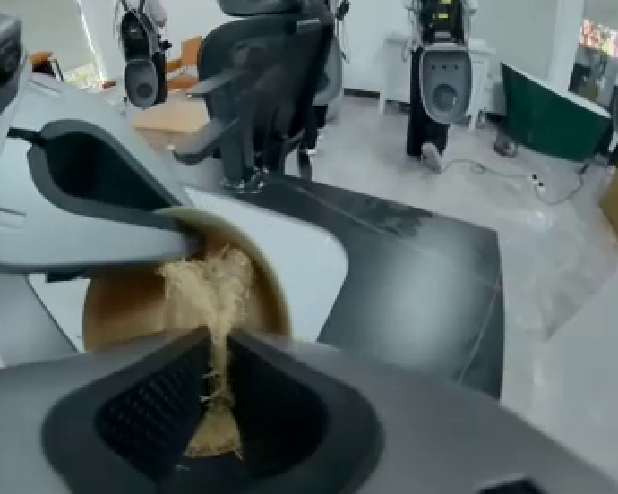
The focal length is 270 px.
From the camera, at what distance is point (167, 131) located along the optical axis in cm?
140.4

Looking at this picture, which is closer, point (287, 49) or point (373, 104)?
point (287, 49)

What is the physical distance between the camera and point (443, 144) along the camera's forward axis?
1.93 m

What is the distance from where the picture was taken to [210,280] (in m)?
0.12

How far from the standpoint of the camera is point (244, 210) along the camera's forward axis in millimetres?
397

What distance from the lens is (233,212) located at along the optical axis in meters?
0.40

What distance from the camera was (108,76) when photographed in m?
2.68

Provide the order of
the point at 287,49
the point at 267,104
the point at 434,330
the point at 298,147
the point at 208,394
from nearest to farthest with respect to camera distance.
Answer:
the point at 208,394, the point at 434,330, the point at 287,49, the point at 267,104, the point at 298,147

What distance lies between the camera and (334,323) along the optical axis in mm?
286

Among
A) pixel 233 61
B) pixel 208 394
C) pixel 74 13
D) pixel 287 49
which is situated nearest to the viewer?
pixel 208 394

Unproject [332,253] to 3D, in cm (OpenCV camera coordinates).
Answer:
(2.9, 0.8, 34.9)

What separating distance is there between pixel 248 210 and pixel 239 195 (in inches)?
1.56

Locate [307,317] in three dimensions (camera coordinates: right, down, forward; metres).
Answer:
(0.000, 0.073, 0.289)

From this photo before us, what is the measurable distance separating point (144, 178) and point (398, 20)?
3.33m

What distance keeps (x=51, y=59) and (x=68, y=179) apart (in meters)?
3.64

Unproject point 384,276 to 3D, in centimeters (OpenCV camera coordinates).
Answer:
(8.7, 3.5, 32.8)

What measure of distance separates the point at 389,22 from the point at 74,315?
11.128ft

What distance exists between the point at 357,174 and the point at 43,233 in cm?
191.5

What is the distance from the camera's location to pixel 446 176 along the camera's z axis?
6.238ft

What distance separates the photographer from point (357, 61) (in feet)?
8.79

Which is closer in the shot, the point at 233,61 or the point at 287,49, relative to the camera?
the point at 233,61

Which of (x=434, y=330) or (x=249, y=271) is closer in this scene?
(x=249, y=271)

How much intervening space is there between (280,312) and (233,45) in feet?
1.63
